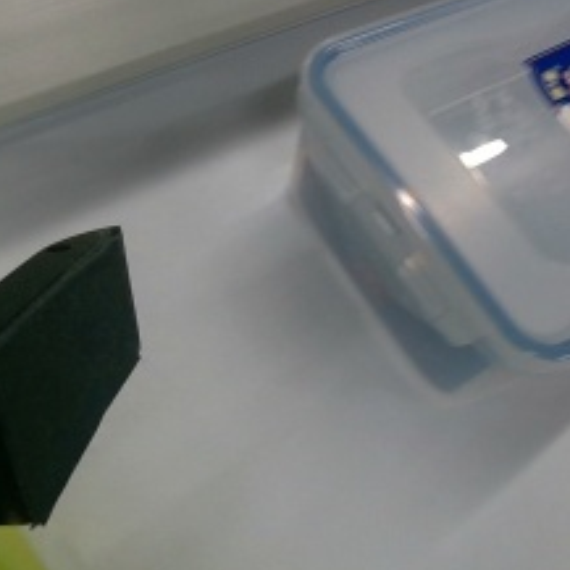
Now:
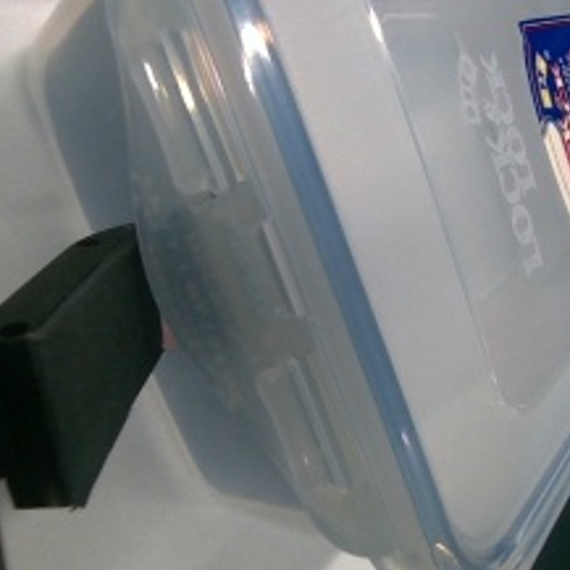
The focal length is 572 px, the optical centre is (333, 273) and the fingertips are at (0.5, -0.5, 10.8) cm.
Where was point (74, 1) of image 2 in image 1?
[298, 159]
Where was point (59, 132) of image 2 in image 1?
[309, 212]
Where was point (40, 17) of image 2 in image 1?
[288, 169]
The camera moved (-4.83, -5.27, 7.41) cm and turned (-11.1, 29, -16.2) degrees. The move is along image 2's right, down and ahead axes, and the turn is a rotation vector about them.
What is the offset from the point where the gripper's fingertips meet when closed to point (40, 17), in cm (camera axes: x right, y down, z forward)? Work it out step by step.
Match in image 1: (288, 169)
Lens distortion: small
Corrected for the turn = (288, 169) rotated by (11.1, -29, 16.2) degrees = (5, -42)
Shift in y = -42 - 17 = -59 px
Pixels from centre = -42 - 273 = -315 px
Depth = (focal length × move down - pixels from centre × move ahead) / shift = (572 × (-5.27) - (-315) × 7.41) / (-59) = (-3014.44 - (-2334.15)) / (-59) = -680.29 / (-59) = 11.5 cm
Right of the camera = (x - centre x) × depth / focal length = (40 - 333) × 11.5 / 572 = -5.9 cm
Down from the camera = (y - centre y) × depth / focal length = (17 - 273) × 11.5 / 572 = -5.1 cm
From the fingertips = (right, down, depth) - fingertips = (-5.9, -5.1, 11.5) - (0.5, -0.5, 10.8) = (-6.4, -4.6, 0.7) cm
Between the fingers? no
